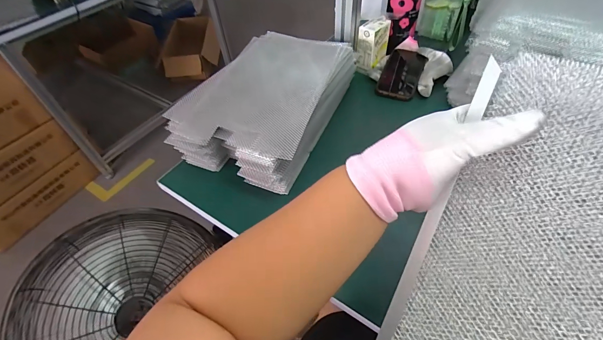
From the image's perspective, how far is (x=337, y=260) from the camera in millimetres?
267

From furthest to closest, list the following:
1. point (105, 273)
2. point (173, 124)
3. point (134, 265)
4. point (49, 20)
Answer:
point (49, 20) > point (134, 265) > point (105, 273) > point (173, 124)

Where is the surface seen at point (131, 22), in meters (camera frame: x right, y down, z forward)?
(-1.306, -1.133, 2.392)

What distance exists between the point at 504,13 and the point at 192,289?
0.641 m

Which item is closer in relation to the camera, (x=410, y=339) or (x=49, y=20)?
(x=410, y=339)

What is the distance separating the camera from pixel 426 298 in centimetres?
26.6

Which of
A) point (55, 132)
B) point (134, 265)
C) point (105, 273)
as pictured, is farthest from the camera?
point (55, 132)

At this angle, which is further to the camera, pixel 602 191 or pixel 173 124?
pixel 173 124

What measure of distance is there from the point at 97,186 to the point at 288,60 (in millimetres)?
1358

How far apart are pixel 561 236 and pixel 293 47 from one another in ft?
1.822

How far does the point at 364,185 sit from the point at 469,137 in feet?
0.266

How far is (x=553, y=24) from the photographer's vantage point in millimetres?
510

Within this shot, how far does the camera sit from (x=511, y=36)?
510 mm

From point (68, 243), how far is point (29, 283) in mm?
89

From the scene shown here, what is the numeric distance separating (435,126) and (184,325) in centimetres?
24.4

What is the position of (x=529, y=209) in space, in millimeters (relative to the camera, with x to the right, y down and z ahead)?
(187, 32, 253)

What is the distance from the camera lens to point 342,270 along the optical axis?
0.884 ft

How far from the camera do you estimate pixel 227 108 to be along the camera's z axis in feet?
1.796

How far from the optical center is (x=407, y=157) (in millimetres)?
233

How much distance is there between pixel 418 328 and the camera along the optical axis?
26.8cm

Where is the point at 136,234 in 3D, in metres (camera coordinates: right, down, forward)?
(-0.415, 0.163, 0.787)

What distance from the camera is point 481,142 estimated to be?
220 millimetres

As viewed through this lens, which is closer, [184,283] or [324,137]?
[184,283]
